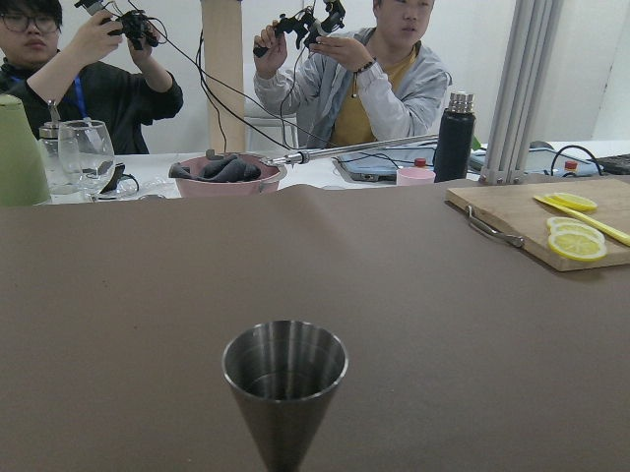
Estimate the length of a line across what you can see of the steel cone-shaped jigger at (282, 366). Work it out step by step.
Actual size: about 4.7 cm
Edges: (250, 432), (304, 322)
Size in pixels = sqrt((304 - 250)^2 + (432 - 322)^2) = 123 px
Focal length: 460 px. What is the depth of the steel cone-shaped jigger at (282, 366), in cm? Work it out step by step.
Depth = focal length * actual size / size in pixels = 460 * 4.7 / 123 = 17.6 cm
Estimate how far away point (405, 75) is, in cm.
145.7
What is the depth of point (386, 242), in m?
0.55
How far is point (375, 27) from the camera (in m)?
1.48
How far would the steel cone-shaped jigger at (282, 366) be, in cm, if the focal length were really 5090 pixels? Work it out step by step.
Depth = focal length * actual size / size in pixels = 5090 * 4.7 / 123 = 194.5 cm
